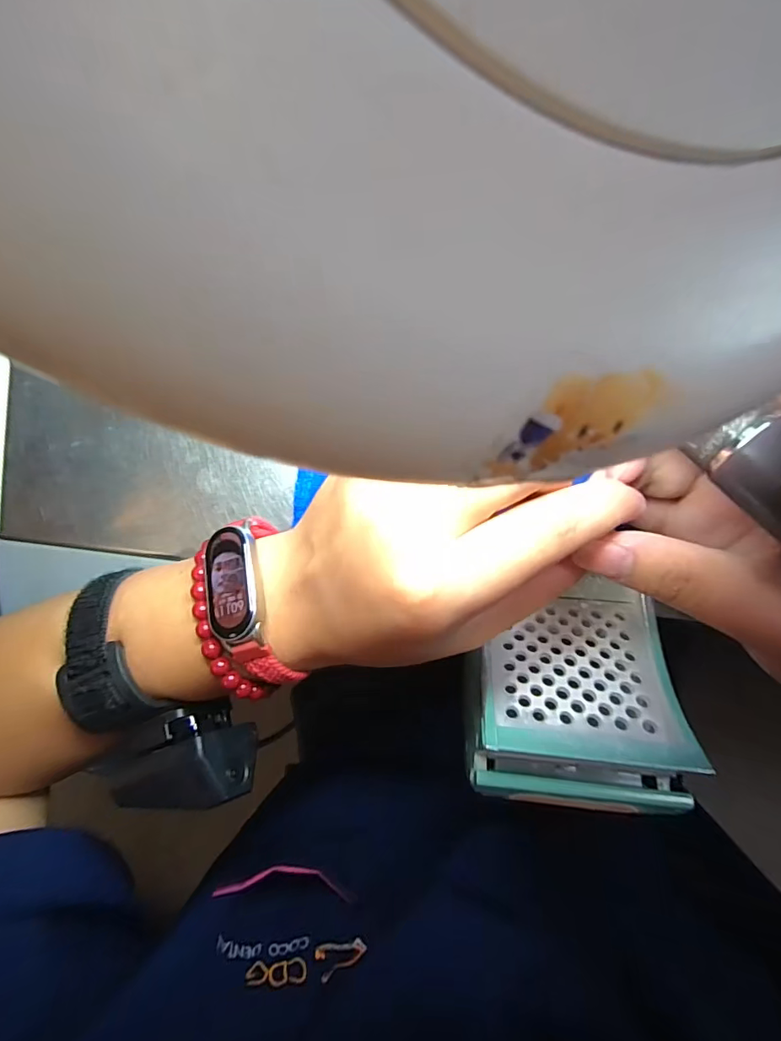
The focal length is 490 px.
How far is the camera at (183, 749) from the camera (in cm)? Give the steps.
Edge pixels: (107, 787), (258, 737)
Actual size ≈ 7.3 cm
Size in the image = sqrt((258 - 107)^2 + (787 - 737)^2) = 159 px
Distance from the camera = focal length * actual size / size in the image = 490 * 7.3 / 159 = 22.5 cm
